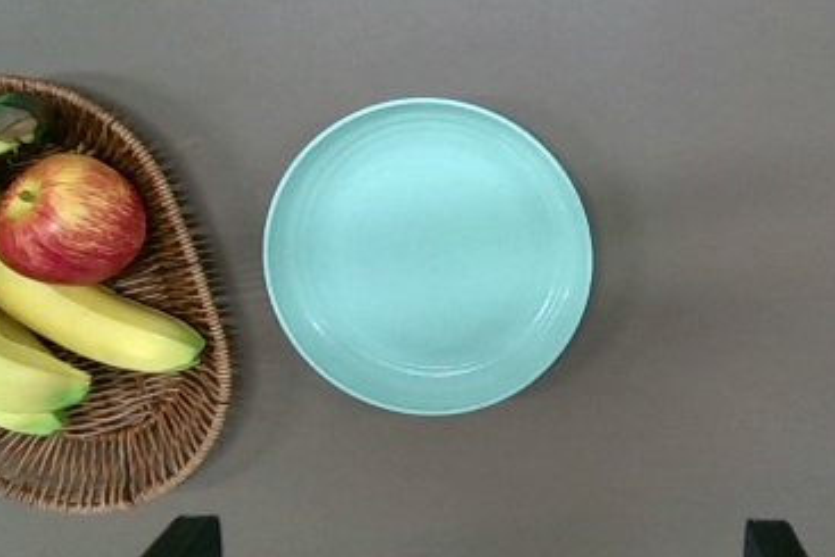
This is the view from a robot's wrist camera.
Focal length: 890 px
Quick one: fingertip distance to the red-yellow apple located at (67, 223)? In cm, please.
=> I estimate 39.7 cm.
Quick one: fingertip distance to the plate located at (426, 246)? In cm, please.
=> I estimate 39.4 cm.
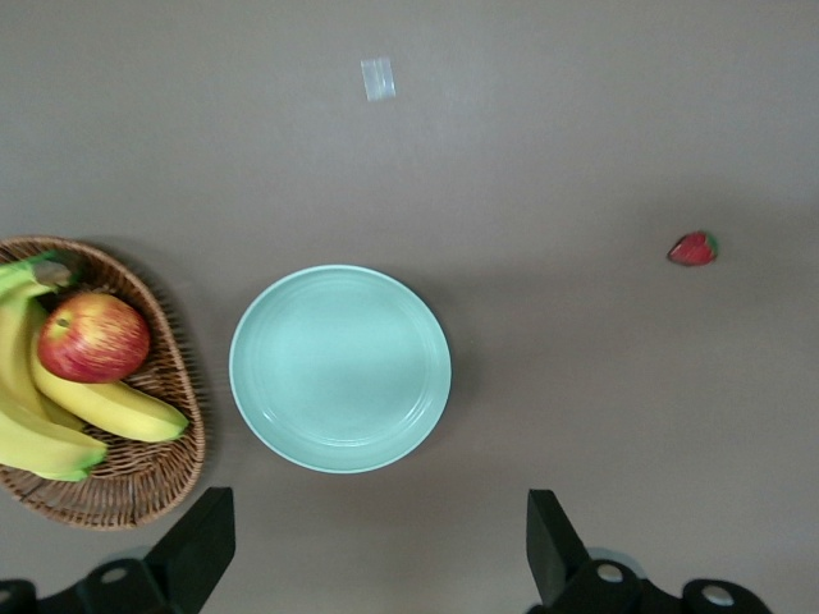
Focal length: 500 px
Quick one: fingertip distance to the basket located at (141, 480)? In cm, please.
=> I estimate 42.3 cm.
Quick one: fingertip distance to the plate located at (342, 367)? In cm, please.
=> I estimate 30.7 cm.
